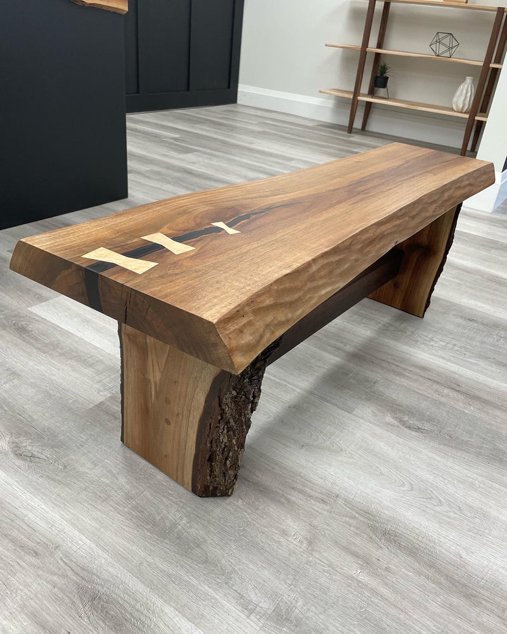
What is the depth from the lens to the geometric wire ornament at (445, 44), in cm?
399.6
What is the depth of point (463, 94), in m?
3.832
